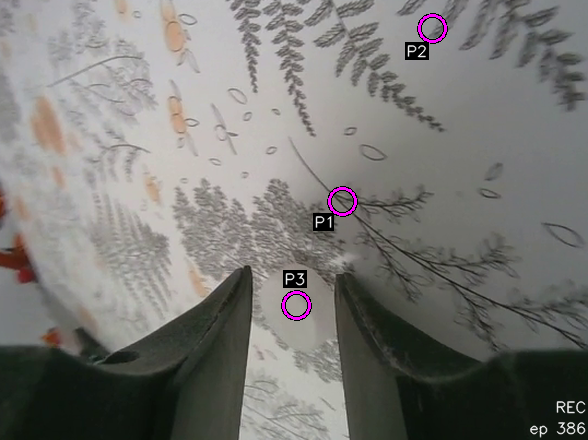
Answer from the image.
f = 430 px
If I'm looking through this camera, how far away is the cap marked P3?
6.9 inches
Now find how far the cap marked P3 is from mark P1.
2.3 inches
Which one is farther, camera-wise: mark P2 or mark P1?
mark P1
